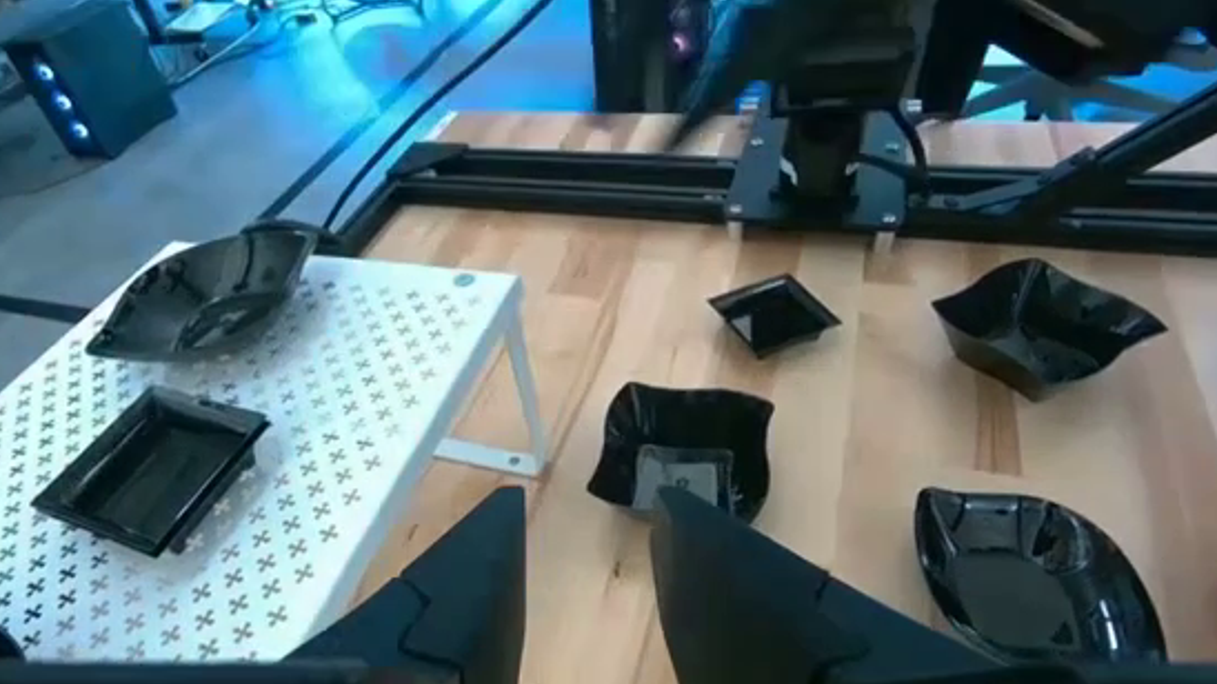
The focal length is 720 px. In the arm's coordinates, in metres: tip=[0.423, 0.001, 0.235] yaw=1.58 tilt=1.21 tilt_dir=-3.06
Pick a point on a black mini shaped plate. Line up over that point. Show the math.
Black mini shaped plate: at (1033, 580)
Spot straight below the gripper: below the picture
Gap right in the picture ~ 0.176 m
Gap up in the picture ~ 0.114 m
Picture right, in the arm's axes = (cos(yaw), sin(yaw)) = (cos(1.58), sin(1.58)) = (-0.009, 1.000)
Picture up, in the arm's axes = (-sin(yaw), cos(yaw)) = (-1.000, -0.009)
Move = gap right * picture right + gap up * picture up = 0.176 * (-0.009, 1.000) + 0.114 * (-1.000, -0.009) = (-0.116, 0.175) m
New position = tip + move = (0.423, 0.001) + (-0.116, 0.175) = (0.307, 0.176) m
Length of the move = sqrt((-0.116)**2 + 0.175**2) = 0.210 m
Lined up before moving (within 0.02 m)? 0.210 >= 0.02, so no
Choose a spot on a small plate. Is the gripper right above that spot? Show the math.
Small plate: at (776, 314)
Spot straight below the gripper: below the picture
Gap right in the picture ~ 0.118 m
Gap up in the picture ~ 0.326 m
Picture right, in the arm's axes = (cos(yaw), sin(yaw)) = (cos(1.58), sin(1.58)) = (-0.009, 1.000)
Picture up, in the arm's axes = (-sin(yaw), cos(yaw)) = (-1.000, -0.009)
Move = gap right * picture right + gap up * picture up = 0.118 * (-0.009, 1.000) + 0.326 * (-1.000, -0.009) = (-0.327, 0.115) m
New position = tip + move = (0.423, 0.001) + (-0.327, 0.115) = (0.096, 0.116) m
Length of the move = sqrt((-0.327)**2 + 0.115**2) = 0.347 m
Lined up (within 0.02 m)? 0.347 >= 0.02, so no
